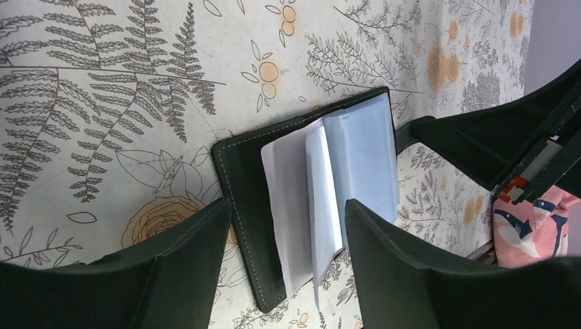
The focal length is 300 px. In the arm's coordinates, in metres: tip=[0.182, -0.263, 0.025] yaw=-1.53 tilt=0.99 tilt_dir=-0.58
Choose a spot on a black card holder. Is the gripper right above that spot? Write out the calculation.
Black card holder: at (236, 157)
Where the gripper would land: (263, 197)
Error right in the picture ≈ -0.017 m
Error up in the picture ≈ 0.024 m
Picture right, in the arm's axes = (cos(yaw), sin(yaw)) = (cos(-1.53), sin(-1.53)) = (0.041, -0.999)
Picture up, in the arm's axes = (-sin(yaw), cos(yaw)) = (0.999, 0.041)
Move = error right · picture right + error up · picture up = -0.017 · (0.041, -0.999) + 0.024 · (0.999, 0.041) = (0.023, 0.018) m
Target = tip + move = (0.182, -0.263) + (0.023, 0.018) = (0.205, -0.245) m
Length of the move = √(0.023² + 0.018²) = 0.029 m
Lined up (within 0.02 m)? 0.029 ≥ 0.02, so no
